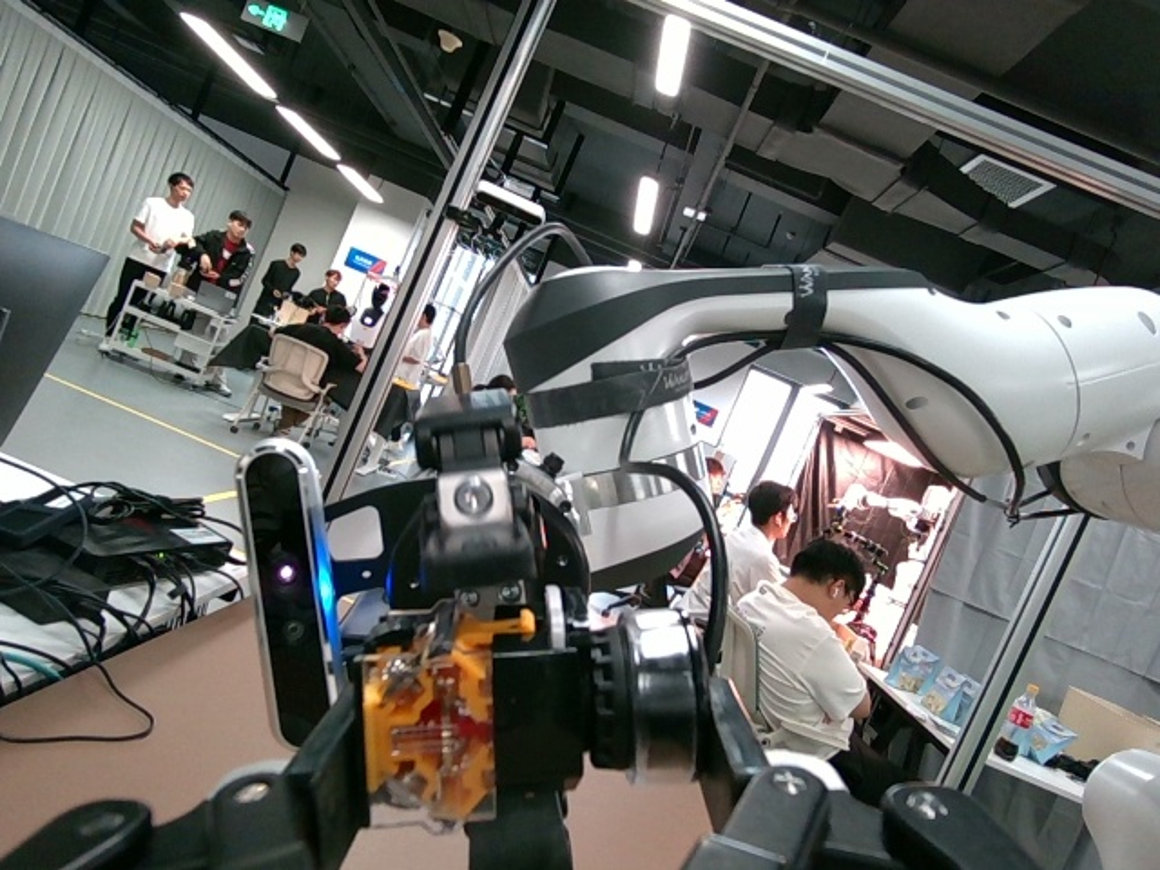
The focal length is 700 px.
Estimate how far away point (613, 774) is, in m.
1.035
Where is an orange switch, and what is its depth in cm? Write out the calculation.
Location: (428, 727)
Edge pixels: (408, 808), (457, 604)
Apparent size = sqrt((457 - 408)**2 + (808 - 604)**2) = 210 px
Real size ~ 3.6 cm
Distance = focal length * real size / apparent size = 700 * 3.6 / 210 = 12.0 cm
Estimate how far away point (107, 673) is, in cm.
76.4
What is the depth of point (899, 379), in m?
0.412
